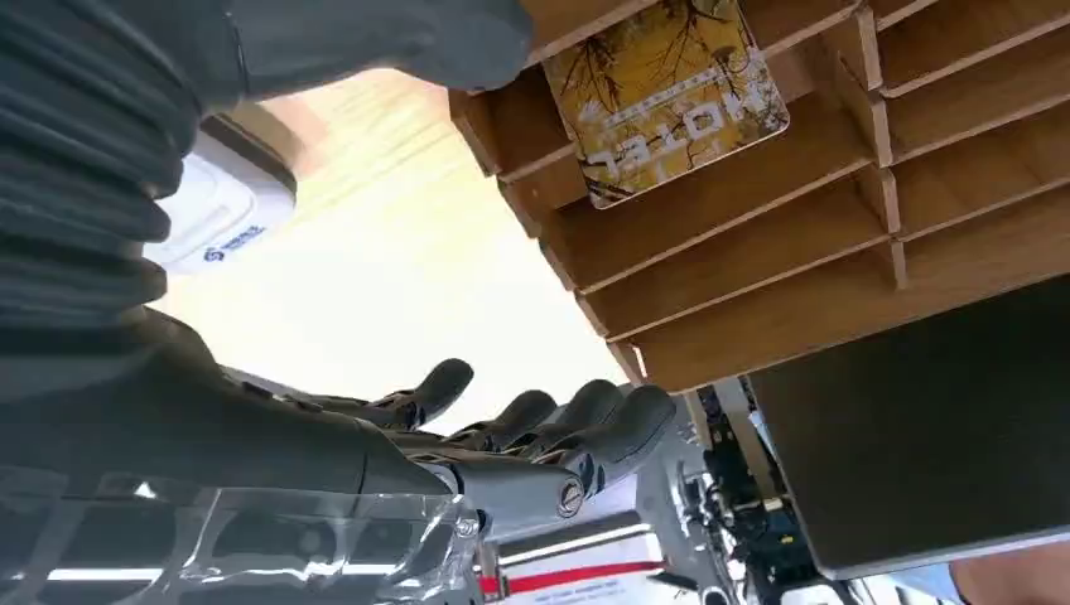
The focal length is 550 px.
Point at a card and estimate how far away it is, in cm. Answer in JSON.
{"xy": [665, 95], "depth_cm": 15.3}
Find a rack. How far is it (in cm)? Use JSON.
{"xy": [808, 214], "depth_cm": 19.5}
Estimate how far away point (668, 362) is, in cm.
22.4
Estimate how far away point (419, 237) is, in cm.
33.4
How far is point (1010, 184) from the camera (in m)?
0.171
